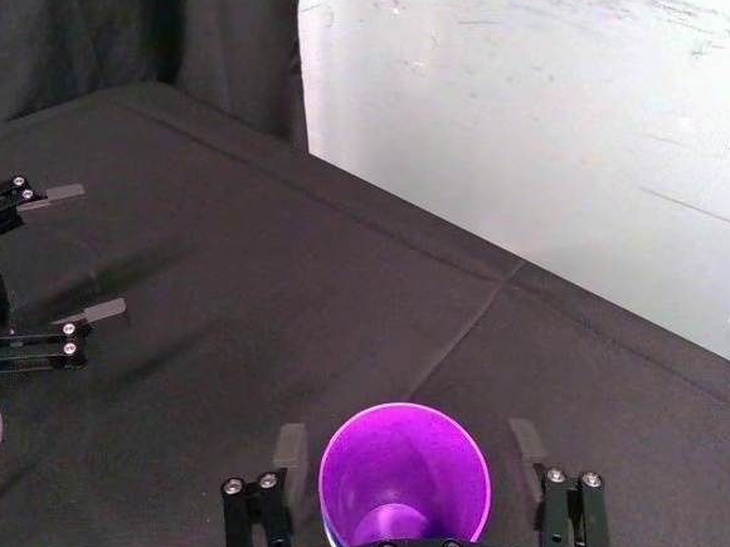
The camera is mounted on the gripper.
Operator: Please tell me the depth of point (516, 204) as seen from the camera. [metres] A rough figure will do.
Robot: 0.72
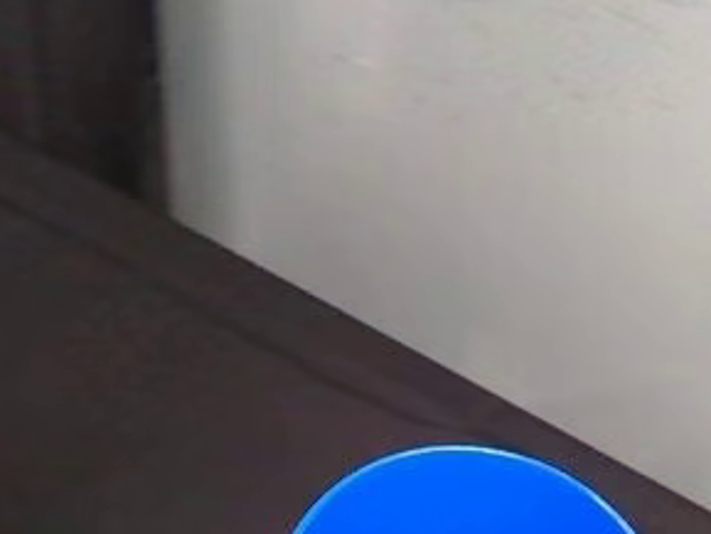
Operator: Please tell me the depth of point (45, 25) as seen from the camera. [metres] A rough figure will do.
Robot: 0.84
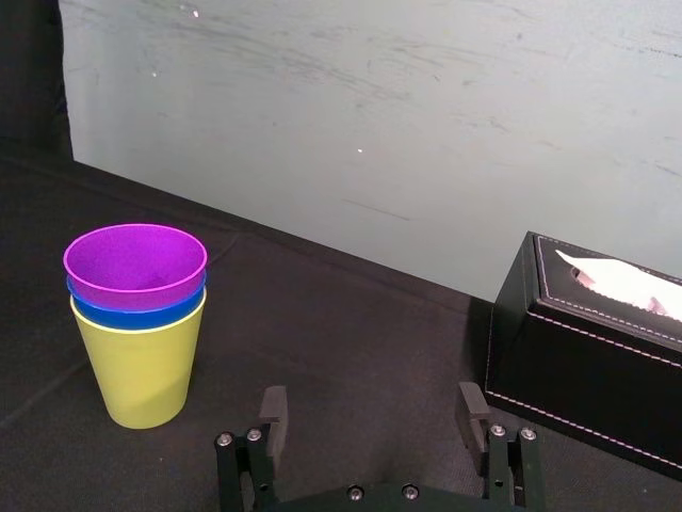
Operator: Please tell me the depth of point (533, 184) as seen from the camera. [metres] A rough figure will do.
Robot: 0.61
